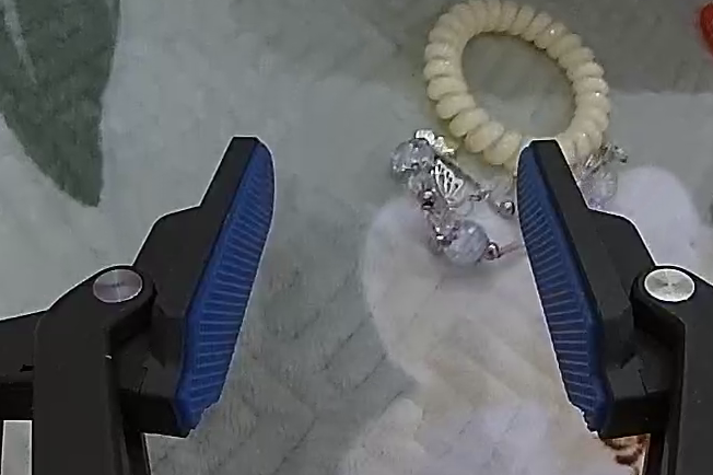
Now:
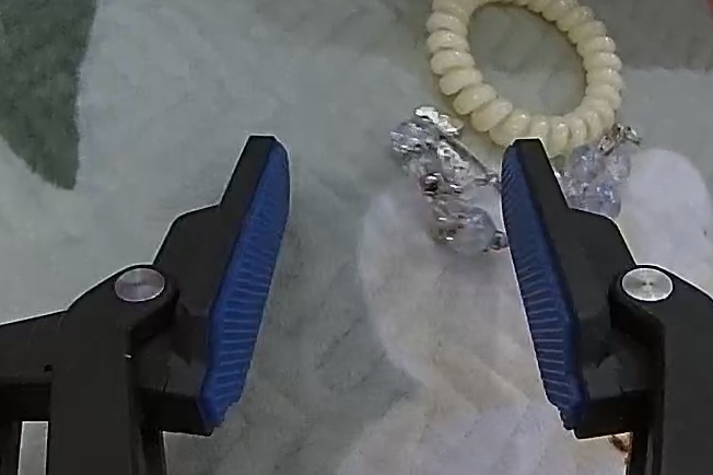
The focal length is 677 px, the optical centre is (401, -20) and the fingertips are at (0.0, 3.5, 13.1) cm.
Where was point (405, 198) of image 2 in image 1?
[404, 213]
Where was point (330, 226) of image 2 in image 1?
[334, 238]
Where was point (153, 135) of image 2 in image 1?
[169, 157]
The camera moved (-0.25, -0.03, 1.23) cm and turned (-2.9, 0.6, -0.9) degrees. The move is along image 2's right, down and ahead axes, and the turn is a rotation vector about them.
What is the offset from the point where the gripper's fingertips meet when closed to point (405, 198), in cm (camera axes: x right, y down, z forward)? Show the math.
Same point in image 1: (404, 213)
Lens distortion: too large to triangulate
Depth by eye ≈ 13.5 cm
Right of the camera ≈ 0.1 cm
Down from the camera ≈ 4.5 cm
From the fingertips = (right, down, depth) - fingertips = (0.1, 4.5, 13.5) - (0.0, 3.5, 13.1) = (0.1, 1.0, 0.4) cm
Between the fingers? maybe
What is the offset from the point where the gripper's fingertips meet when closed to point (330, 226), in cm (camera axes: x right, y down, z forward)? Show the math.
Same point in image 1: (334, 238)
Lens distortion: too large to triangulate
Depth by eye ≈ 12.6 cm
Right of the camera ≈ -1.4 cm
Down from the camera ≈ 4.8 cm
From the fingertips = (right, down, depth) - fingertips = (-1.4, 4.8, 12.6) - (0.0, 3.5, 13.1) = (-1.4, 1.3, -0.5) cm
Between the fingers? maybe
